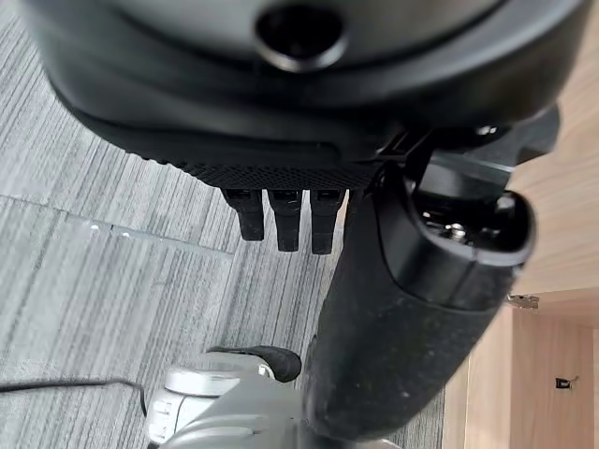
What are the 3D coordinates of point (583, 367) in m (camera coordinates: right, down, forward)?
(0.541, 0.266, 0.558)

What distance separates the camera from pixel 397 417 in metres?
0.077

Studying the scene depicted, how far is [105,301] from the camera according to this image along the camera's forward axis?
0.483 meters

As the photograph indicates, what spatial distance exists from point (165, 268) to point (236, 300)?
140 millimetres

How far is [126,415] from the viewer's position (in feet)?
1.510

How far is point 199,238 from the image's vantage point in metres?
0.538

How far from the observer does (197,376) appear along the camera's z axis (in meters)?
0.282

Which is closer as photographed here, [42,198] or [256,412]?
[256,412]

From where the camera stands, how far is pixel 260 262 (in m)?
0.556

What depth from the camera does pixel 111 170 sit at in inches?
20.66

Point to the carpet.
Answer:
(104,215)

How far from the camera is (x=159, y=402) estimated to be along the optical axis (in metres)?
0.284

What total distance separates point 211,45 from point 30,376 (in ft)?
2.086

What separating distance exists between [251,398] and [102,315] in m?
0.407

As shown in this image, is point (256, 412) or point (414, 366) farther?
point (256, 412)

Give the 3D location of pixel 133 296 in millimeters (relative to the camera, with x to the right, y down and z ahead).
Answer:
(-313, 107, 494)

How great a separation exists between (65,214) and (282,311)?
16.43 inches

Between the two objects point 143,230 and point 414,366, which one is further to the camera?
point 143,230
